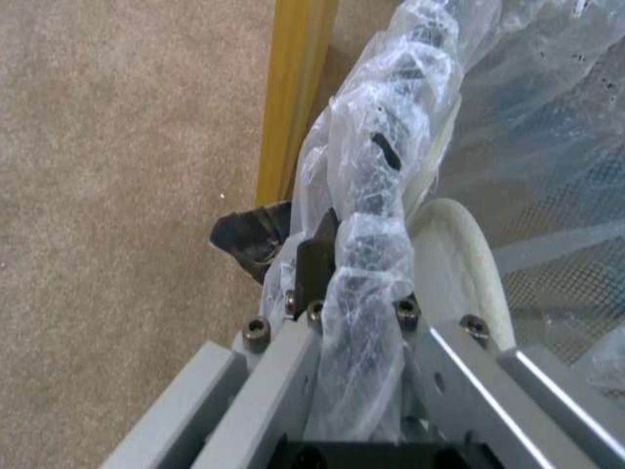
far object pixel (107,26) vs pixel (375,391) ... pixel (107,26)
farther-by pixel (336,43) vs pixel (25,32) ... 16.4 cm
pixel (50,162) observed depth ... 42.3 cm
